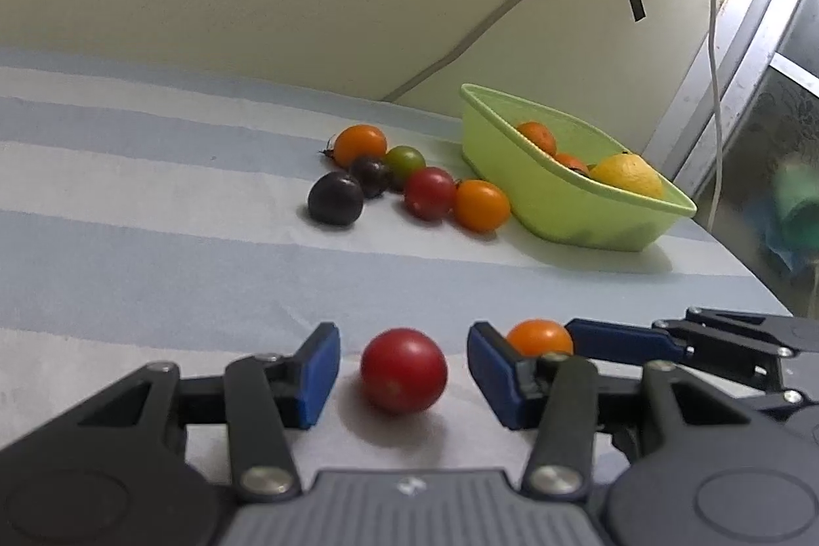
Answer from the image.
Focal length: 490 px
Question: If a background remover erased everything farther away than the nearer of the lemon and the red tomato @ (400,366), would the lemon be erased?
Answer: yes

Question: If the lemon were put where the red tomato @ (400,366) is and the red tomato @ (400,366) where the lemon is, would the red tomato @ (400,366) be moving toward the camera?
Answer: no

Question: If this image were a map with north pointing down, which of the red tomato @ (400,366) or the lemon would lie further north?
Answer: the red tomato

Question: Which half of the photo, left or right, would you crop off to get rid of the green basket @ (557,203)?
Answer: right

Question: Which direction, left or right, must x grow across the image so that the red tomato @ (400,366) gets a smaller x than the lemon?
Answer: right

Question: Suppose the planner mirrors the frame horizontally. Which side, right or left, holds the lemon?
Answer: left

